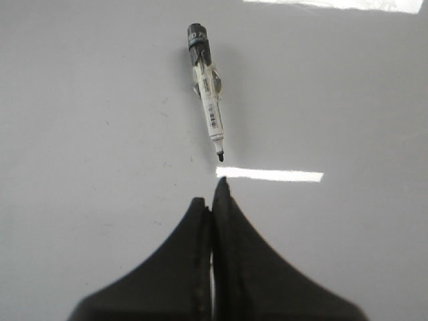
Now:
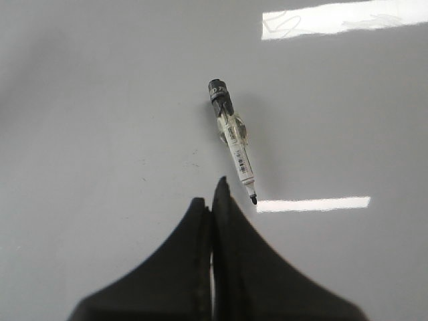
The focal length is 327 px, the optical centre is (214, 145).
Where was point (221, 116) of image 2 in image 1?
[198, 65]
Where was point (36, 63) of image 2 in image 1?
out of view
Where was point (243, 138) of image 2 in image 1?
[217, 92]
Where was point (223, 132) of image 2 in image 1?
[197, 83]
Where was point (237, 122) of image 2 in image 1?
[214, 74]
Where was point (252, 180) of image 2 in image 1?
[221, 137]
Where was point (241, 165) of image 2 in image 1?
[212, 120]
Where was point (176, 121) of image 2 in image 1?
[148, 64]
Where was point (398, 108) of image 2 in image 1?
[374, 82]
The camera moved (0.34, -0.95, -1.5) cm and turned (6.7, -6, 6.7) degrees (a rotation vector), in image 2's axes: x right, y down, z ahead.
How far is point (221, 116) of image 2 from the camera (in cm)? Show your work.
In image 1: (198, 65)
Lens distortion: small
Corrected for the turn = (198, 65) rotated by (-6.7, 6, -6.7) degrees = (225, 105)
Parallax in y = 105 - 116 = -11 px
Pixels from centre = 105 - 145 = -40 px
Depth = (focal length * move down - pixels from centre * move ahead) / parallax = (327 * (-0.95) - (-40) * (-1.5)) / (-11) = (-310.65 - 60) / (-11) = -370.65 / (-11) = 33.7 cm
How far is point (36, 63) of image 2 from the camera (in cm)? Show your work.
In image 1: out of view, so can't triangulate
Depth: about 40.0 cm
